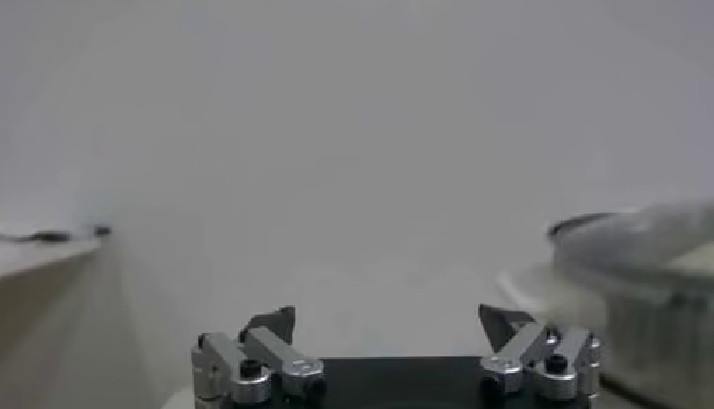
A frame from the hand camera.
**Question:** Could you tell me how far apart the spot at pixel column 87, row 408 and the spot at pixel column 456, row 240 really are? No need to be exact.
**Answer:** 56 centimeters

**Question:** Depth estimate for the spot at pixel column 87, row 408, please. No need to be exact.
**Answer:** 63 centimeters

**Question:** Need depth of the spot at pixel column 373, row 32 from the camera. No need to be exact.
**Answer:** 60 centimeters

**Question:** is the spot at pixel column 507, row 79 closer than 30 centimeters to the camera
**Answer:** no

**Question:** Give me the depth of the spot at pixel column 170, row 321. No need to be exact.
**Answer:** 63 centimeters

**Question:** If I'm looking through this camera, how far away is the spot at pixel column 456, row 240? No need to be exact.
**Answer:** 62 centimeters

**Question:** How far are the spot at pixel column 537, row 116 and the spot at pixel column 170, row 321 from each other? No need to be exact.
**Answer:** 56 centimeters

